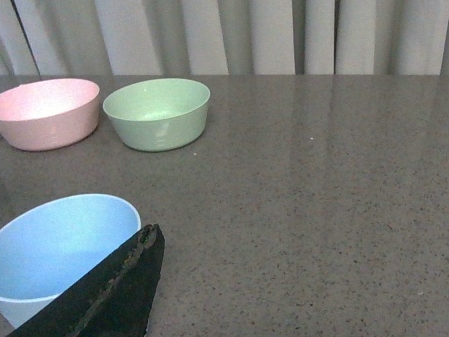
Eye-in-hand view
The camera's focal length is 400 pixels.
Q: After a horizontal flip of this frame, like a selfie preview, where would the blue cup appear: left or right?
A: right
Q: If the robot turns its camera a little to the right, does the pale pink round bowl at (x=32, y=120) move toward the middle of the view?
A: no
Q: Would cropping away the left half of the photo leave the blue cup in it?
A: no
